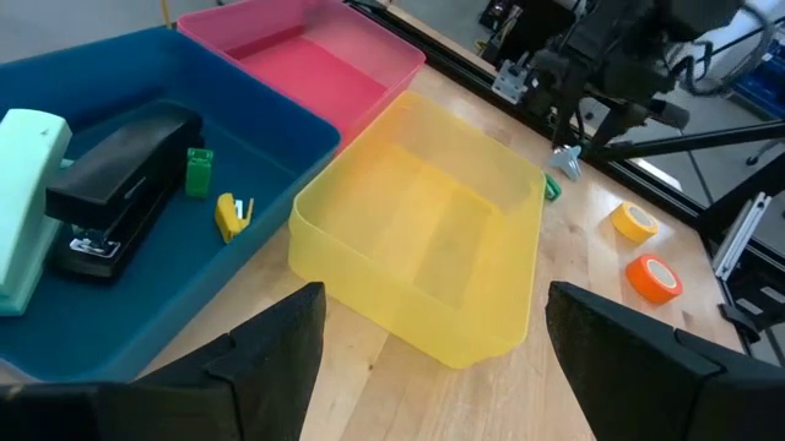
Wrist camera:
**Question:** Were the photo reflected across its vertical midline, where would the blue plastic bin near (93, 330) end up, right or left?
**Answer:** right

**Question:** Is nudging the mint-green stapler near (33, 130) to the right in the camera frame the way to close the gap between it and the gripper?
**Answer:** yes

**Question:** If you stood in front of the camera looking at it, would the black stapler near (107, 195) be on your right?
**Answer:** yes

